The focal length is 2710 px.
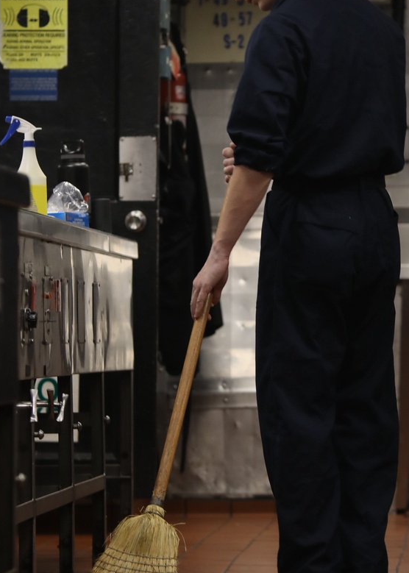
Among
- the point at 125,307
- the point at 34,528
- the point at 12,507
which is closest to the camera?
the point at 12,507

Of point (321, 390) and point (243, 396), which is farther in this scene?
point (243, 396)

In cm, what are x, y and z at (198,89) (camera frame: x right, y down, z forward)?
(-3, -87, 1195)

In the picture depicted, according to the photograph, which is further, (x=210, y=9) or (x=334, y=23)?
(x=210, y=9)

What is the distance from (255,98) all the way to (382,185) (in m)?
0.56

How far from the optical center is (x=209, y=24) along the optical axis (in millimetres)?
11953

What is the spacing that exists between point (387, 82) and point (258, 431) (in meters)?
4.87

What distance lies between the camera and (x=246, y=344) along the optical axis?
11421 mm

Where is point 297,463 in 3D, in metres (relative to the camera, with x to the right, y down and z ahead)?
(0.23, 0.43, 6.64)

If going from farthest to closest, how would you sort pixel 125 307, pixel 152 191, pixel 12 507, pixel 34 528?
pixel 152 191, pixel 125 307, pixel 34 528, pixel 12 507

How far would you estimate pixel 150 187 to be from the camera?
33.4ft

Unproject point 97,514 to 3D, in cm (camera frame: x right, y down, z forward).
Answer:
(-31, 67, 796)

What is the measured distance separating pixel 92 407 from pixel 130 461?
76cm

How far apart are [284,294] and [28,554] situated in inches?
35.4

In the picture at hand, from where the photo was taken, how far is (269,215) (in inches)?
270

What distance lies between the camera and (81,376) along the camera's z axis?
9.33m

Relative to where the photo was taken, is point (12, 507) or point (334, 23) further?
point (334, 23)

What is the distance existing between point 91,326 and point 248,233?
385 cm

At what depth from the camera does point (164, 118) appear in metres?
10.9

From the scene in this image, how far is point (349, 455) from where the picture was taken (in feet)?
22.5

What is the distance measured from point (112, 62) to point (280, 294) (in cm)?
374

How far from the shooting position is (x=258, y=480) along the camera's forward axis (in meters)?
11.3

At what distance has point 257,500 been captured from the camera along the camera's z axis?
11238mm
